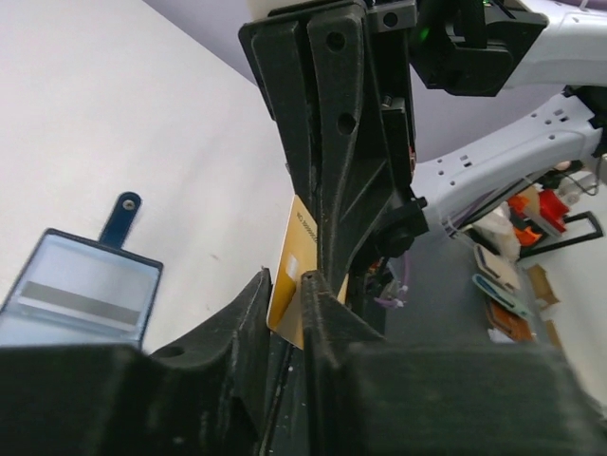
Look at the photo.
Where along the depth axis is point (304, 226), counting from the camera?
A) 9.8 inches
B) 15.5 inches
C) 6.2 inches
C
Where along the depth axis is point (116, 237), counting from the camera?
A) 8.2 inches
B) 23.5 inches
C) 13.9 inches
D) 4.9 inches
C
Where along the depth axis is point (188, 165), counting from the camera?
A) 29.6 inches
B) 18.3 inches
B
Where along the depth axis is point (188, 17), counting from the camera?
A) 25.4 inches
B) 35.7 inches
A
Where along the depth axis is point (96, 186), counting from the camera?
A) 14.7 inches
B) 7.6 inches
A
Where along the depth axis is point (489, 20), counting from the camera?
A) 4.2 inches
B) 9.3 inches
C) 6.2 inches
B
